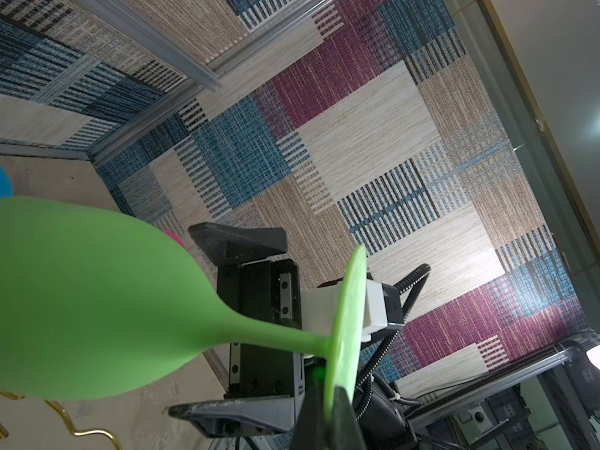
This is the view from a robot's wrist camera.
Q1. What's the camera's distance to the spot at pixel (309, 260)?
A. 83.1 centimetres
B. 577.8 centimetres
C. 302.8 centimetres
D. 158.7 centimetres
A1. A

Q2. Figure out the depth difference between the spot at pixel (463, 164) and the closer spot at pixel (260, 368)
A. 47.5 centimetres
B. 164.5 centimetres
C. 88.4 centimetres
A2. A

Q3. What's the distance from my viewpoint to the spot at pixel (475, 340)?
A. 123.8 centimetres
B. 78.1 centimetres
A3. B

